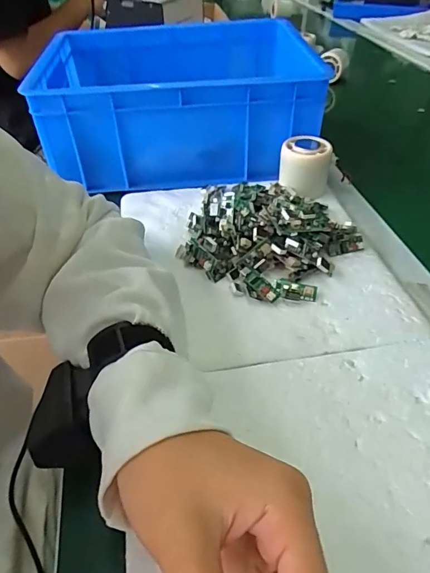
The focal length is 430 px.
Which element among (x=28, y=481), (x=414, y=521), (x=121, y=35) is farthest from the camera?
(x=121, y=35)

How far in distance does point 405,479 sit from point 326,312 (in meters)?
0.141

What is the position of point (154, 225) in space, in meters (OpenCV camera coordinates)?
(-0.066, -0.066, 0.461)

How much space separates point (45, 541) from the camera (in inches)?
13.13

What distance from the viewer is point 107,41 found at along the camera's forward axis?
0.630m

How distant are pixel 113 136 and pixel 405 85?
3.102 feet

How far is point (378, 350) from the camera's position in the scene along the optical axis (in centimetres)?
33.2

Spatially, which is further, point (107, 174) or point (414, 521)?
point (107, 174)

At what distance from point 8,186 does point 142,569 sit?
0.237m

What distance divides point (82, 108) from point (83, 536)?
400mm

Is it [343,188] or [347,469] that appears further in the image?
[343,188]

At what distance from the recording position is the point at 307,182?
491 mm

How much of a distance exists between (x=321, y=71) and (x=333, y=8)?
110.8cm

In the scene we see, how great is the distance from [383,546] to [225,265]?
0.797 ft

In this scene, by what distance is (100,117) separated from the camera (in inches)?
18.23

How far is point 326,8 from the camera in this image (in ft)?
4.409

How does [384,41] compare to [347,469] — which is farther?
[384,41]

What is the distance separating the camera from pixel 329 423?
11.19 inches

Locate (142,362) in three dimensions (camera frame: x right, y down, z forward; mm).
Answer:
(-39, 41, 228)

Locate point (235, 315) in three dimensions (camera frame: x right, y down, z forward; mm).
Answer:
(17, 24, 354)

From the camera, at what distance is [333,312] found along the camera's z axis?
0.359m

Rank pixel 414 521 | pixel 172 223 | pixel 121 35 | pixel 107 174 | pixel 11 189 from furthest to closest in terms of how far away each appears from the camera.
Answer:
pixel 121 35
pixel 107 174
pixel 172 223
pixel 11 189
pixel 414 521

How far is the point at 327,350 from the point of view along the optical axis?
332 mm
